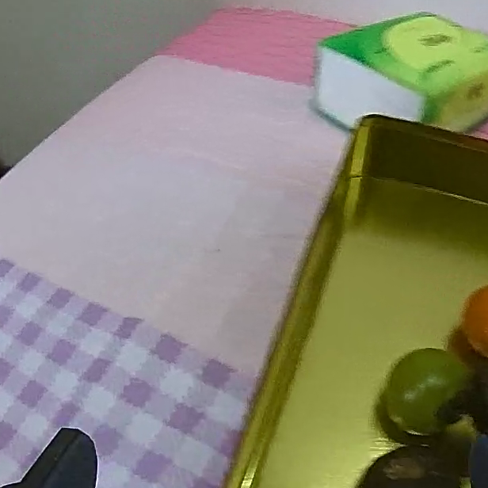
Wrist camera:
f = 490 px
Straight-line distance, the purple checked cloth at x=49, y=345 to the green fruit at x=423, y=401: 18.2 cm.
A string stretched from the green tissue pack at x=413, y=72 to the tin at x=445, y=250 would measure 11.5 cm.
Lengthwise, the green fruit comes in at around 3.7 cm.
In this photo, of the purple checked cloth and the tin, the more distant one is the tin.
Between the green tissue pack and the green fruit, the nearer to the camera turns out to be the green fruit.
